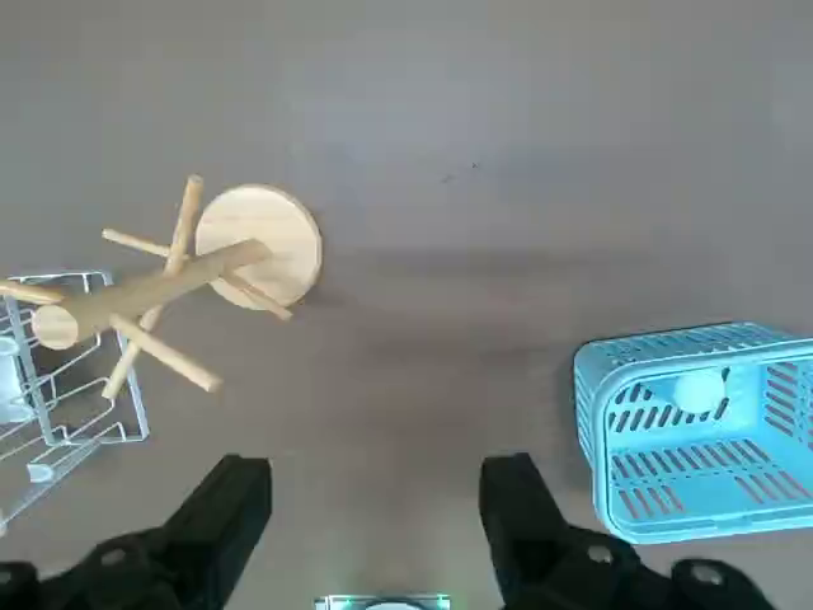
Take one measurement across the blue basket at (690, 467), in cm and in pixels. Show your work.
True span: about 22.7 cm
Edge pixels: (689, 329), (711, 536)
Apparent span = sqrt((711 - 689)^2 + (536 - 329)^2) = 208 px
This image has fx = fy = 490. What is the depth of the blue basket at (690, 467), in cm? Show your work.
Distance = focal length * true span / apparent span = 490 * 22.7 / 208 = 53.5 cm
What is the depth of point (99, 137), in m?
0.56
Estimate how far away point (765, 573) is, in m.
0.70
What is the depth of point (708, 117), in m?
0.54
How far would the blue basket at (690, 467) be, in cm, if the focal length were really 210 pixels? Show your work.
Distance = focal length * true span / apparent span = 210 * 22.7 / 208 = 22.9 cm
